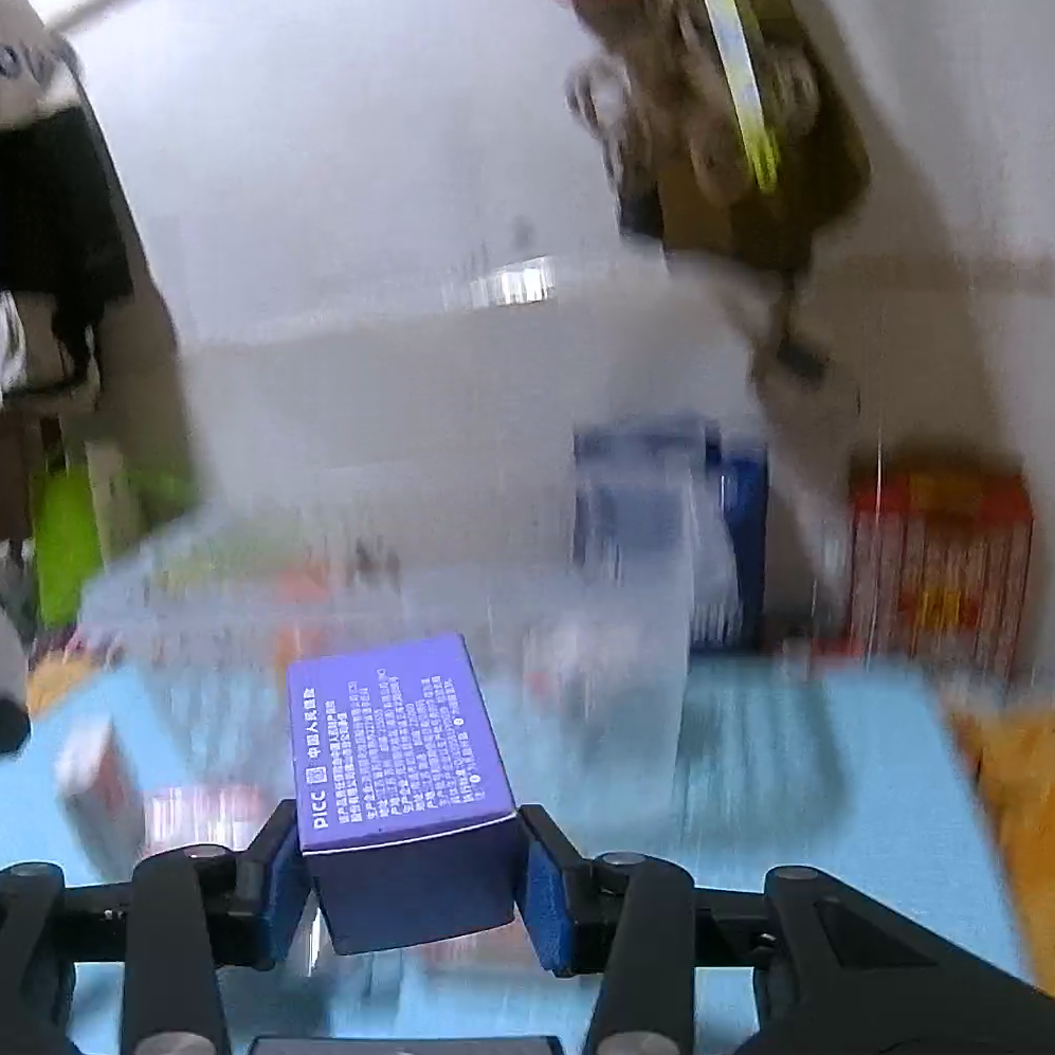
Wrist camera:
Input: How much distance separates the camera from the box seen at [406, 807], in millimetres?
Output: 122 millimetres.
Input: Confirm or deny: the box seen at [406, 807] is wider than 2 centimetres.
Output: Yes.
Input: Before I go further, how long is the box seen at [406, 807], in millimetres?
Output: 55 millimetres.
